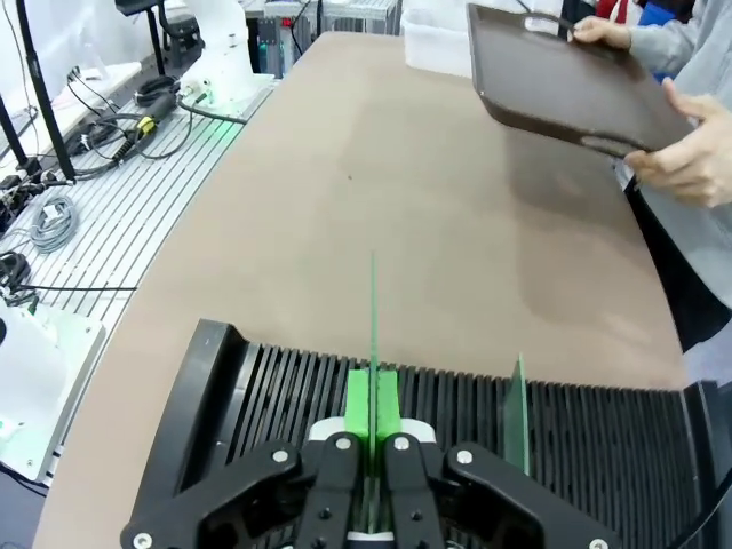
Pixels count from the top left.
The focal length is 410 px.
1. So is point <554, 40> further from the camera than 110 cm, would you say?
nope
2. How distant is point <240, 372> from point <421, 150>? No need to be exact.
40 cm
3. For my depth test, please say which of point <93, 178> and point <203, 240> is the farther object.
point <93, 178>
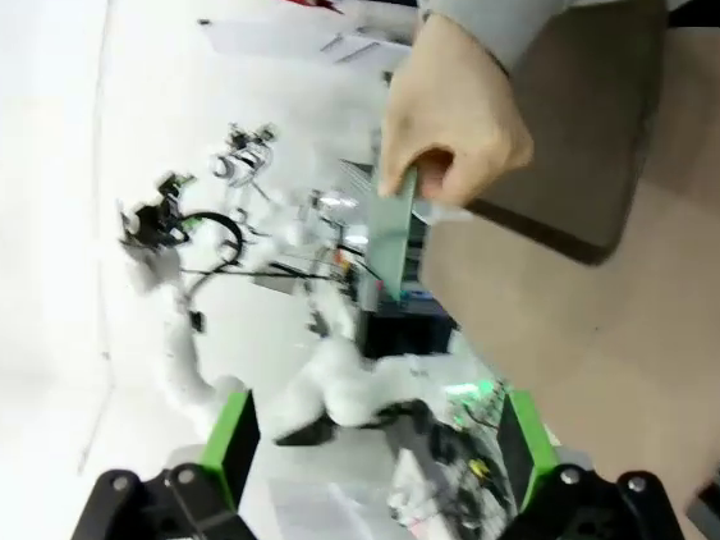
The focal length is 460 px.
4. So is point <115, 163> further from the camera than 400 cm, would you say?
nope
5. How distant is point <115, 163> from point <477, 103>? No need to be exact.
340 cm
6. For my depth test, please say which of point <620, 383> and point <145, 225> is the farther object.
point <145, 225>
